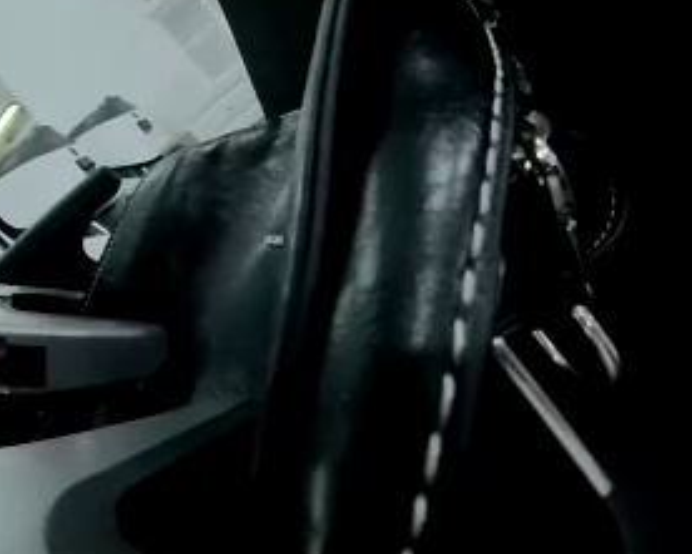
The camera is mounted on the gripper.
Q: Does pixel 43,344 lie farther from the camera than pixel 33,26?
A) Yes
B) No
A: B) No
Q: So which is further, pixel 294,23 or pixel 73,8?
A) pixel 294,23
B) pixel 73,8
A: B) pixel 73,8
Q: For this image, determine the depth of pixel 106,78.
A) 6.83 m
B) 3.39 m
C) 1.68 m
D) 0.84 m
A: C) 1.68 m
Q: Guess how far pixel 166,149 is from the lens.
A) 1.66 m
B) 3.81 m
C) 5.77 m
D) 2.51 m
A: A) 1.66 m
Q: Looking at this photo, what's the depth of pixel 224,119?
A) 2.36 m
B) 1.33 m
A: B) 1.33 m
